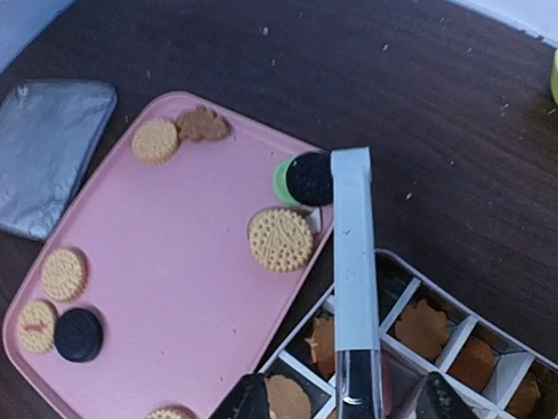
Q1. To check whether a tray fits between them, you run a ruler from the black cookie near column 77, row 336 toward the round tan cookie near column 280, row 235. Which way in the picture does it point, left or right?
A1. right

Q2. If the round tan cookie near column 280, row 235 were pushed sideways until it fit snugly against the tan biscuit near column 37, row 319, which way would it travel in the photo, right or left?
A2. left

